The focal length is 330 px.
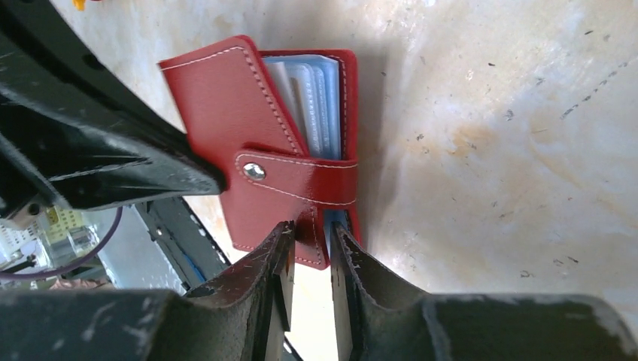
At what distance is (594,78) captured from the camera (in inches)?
3.33

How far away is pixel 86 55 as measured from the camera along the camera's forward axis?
14.9cm

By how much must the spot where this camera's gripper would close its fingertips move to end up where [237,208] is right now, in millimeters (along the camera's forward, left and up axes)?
(20, 39, 7)

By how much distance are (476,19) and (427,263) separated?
0.094 meters

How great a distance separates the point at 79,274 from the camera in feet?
9.417

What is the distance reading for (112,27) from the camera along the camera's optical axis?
0.312 metres

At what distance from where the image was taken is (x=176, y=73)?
13.4 cm

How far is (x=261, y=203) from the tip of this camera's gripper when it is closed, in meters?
0.027

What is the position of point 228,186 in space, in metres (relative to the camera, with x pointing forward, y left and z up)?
(0.164, 0.046, -0.002)

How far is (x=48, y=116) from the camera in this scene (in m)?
0.131

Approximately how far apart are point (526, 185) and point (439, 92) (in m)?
0.042

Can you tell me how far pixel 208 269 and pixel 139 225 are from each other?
0.596 ft

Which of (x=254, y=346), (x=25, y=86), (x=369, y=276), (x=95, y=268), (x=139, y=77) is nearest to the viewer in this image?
(x=254, y=346)

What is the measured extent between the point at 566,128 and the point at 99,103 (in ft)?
0.585

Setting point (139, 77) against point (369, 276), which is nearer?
point (369, 276)

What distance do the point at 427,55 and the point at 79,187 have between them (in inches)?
6.99

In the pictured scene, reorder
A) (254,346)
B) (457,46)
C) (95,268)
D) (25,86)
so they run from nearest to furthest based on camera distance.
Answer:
(254,346) → (457,46) → (25,86) → (95,268)

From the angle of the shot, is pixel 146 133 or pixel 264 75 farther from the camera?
pixel 146 133

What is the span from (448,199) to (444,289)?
0.136 feet

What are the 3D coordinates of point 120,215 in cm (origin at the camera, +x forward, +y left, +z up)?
(44.4, 27.4, -4.5)

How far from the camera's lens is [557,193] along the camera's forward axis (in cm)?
9.8

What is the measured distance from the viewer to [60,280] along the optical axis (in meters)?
2.652

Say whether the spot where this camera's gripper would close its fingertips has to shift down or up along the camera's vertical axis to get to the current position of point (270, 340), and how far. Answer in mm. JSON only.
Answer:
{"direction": "down", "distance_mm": 20}

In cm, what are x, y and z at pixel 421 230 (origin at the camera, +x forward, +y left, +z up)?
(13.6, -4.3, -2.0)

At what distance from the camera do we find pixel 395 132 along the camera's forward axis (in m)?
0.131

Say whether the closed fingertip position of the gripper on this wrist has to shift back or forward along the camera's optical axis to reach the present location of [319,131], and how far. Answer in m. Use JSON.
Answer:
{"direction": "back", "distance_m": 0.021}

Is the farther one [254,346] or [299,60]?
[299,60]
